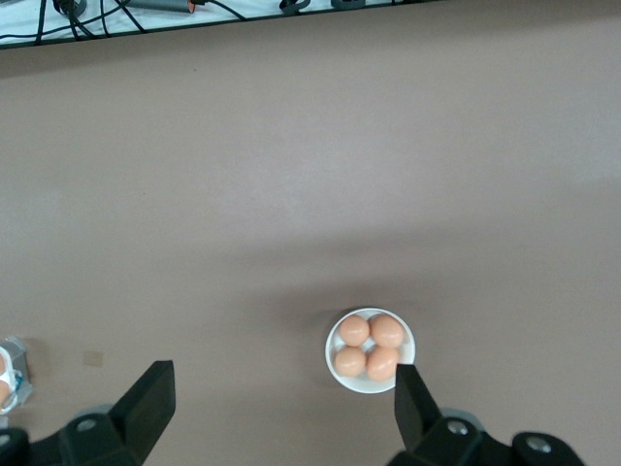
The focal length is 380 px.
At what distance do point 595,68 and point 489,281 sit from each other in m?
0.332

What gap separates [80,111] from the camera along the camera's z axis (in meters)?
0.538

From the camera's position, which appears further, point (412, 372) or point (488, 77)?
point (488, 77)

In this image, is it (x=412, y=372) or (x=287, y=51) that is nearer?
(x=412, y=372)

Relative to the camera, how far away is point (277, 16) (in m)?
0.525

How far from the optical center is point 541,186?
535 millimetres

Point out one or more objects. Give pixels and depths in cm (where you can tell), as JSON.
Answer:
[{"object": "bowl", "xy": [340, 373], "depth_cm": 50.7}, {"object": "box", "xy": [11, 379]}]

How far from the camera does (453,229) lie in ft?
1.777

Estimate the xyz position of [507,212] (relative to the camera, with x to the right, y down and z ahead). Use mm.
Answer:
(281, -32, 539)

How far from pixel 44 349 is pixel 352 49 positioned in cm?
63.6

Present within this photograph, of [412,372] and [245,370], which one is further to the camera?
[245,370]

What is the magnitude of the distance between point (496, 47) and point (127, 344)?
27.07 inches

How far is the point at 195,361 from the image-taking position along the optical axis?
0.562 meters

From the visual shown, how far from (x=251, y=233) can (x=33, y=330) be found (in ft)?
1.198

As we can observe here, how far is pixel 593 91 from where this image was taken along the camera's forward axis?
52.4 centimetres

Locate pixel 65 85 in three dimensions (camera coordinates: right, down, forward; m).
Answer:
(-0.357, -0.214, 0.536)

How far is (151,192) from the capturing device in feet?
1.786

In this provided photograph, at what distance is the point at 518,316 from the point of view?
0.550m
